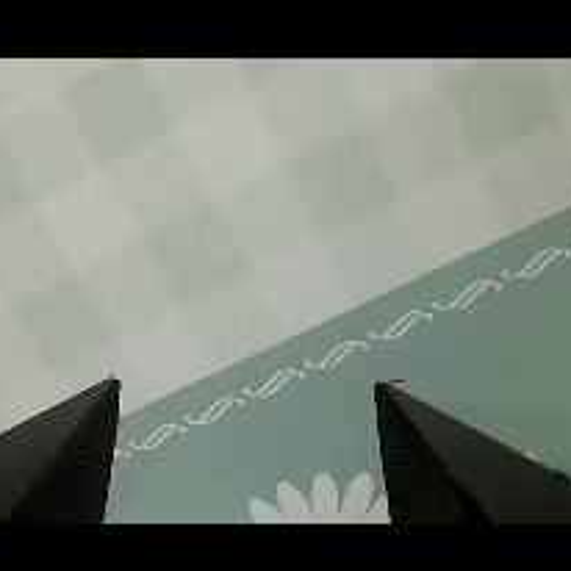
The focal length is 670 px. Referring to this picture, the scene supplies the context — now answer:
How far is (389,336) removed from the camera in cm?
33.2

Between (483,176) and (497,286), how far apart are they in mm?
54

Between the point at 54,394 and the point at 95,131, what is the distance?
0.454 ft

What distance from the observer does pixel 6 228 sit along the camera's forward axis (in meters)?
0.32

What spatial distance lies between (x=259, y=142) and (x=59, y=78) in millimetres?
97

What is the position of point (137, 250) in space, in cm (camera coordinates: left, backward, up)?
(7.3, -32.5, 1.7)

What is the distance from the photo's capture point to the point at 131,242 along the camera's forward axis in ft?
1.06

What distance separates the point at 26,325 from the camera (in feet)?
1.10

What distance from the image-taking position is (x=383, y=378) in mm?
337

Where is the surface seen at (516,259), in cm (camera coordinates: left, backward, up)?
(-11.0, -32.1, 1.2)

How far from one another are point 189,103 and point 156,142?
0.02 metres

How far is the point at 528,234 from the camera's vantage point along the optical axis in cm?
31.8

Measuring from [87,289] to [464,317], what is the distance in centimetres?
18.7

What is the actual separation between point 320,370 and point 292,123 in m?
0.12

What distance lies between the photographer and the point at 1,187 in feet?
1.05

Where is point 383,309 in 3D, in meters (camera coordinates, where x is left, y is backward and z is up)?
(-0.048, -0.329, -0.012)

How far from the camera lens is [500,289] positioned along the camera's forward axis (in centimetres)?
32.5

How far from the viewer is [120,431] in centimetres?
34.8
